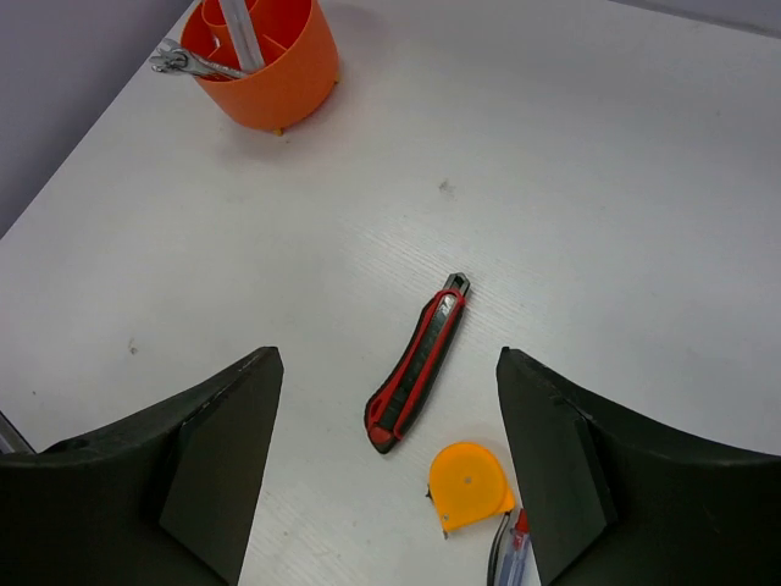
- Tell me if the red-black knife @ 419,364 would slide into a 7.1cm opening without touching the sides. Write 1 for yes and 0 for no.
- 1
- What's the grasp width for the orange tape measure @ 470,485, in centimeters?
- 5.7cm
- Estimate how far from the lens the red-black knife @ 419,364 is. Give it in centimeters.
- 39.2cm or so.
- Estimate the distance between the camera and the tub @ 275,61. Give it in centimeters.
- Depth: 44.5cm.
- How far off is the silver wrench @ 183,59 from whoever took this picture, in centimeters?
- That's 44.2cm.
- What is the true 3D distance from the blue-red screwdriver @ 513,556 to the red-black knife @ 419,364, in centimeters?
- Approximately 15.2cm.
